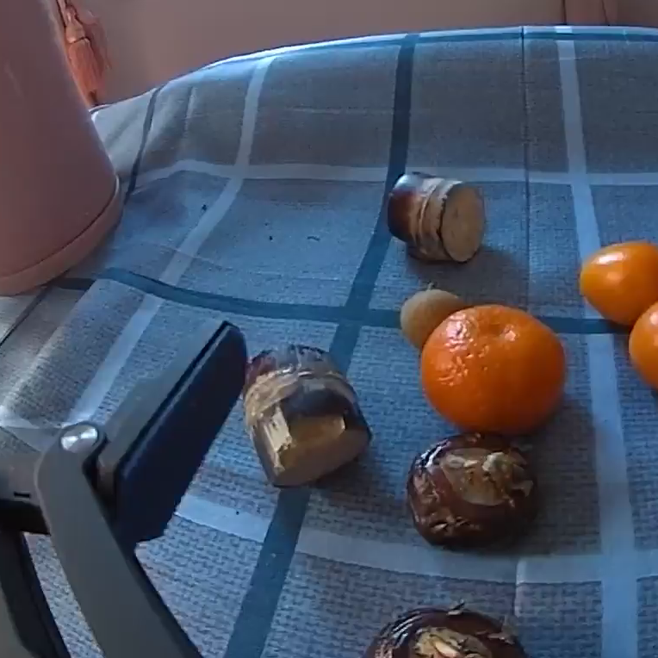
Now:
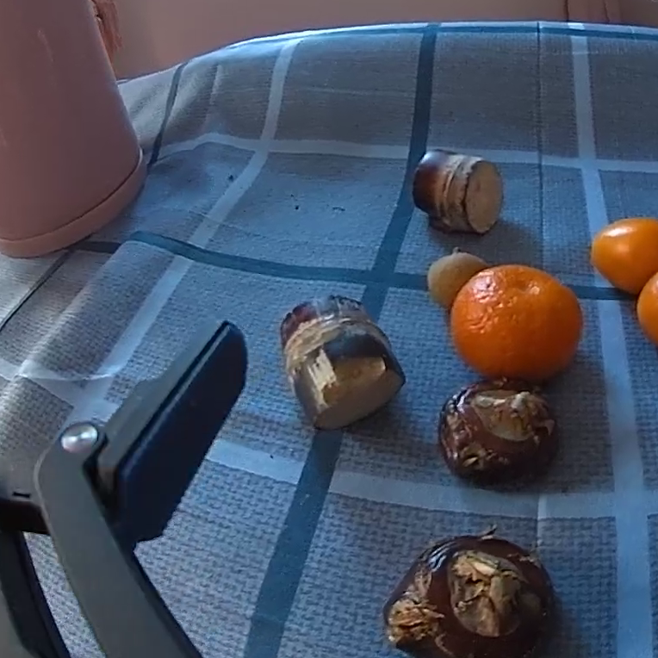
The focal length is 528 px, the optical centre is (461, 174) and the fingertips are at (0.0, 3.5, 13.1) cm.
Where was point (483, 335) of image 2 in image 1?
[453, 388]
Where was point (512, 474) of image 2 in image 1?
[488, 538]
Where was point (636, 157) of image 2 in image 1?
[630, 169]
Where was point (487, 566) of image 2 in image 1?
[449, 647]
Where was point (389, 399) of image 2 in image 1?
[357, 454]
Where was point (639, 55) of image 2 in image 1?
[631, 58]
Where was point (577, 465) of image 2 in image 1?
[561, 524]
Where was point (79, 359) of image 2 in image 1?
[50, 406]
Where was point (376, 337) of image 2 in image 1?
[339, 390]
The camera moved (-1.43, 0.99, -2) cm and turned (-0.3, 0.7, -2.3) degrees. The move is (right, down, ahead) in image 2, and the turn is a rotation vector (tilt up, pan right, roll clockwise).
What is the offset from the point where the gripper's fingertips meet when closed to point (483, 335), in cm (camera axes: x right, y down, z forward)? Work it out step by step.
Match in image 1: (453, 388)
Lens distortion: too large to triangulate
Depth by eye: about 17.2 cm
Right of the camera: about 0.7 cm
Down from the camera: about 5.4 cm
Offset = (right, down, depth) - fingertips = (0.7, 5.4, 17.2) - (0.0, 3.5, 13.1) = (0.7, 1.9, 4.1) cm
If I closed now, would that point be between the fingertips? no
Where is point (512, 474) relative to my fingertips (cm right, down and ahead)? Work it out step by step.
Match in image 1: (488, 538)
Lens distortion: too large to triangulate
Depth by eye: about 14.3 cm
Right of the camera: about 1.6 cm
Down from the camera: about 9.2 cm
Offset = (right, down, depth) - fingertips = (1.6, 9.2, 14.3) - (0.0, 3.5, 13.1) = (1.6, 5.7, 1.2) cm
If I closed now, would that point be between the fingertips? no
